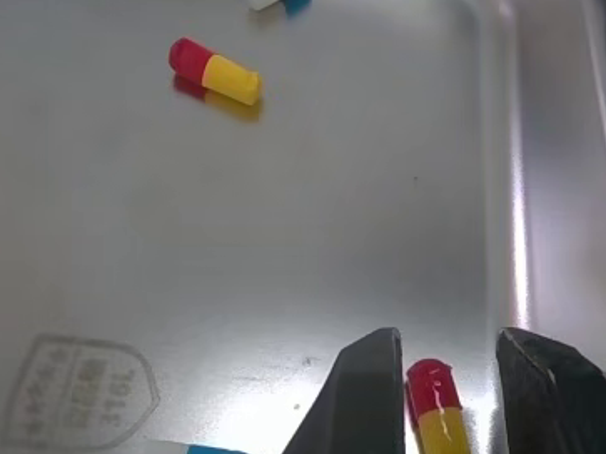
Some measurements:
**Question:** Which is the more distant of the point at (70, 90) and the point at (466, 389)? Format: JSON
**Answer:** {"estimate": "point at (70, 90)"}

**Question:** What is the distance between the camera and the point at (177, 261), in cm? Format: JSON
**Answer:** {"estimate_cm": 13.5}

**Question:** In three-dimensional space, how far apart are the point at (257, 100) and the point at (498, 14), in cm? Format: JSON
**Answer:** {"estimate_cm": 7.0}

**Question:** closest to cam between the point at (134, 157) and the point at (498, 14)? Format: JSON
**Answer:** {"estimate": "point at (134, 157)"}

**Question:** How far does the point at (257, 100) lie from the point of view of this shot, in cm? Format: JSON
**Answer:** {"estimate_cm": 16.1}

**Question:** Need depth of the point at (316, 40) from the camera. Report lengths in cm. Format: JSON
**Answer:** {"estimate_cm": 17.3}

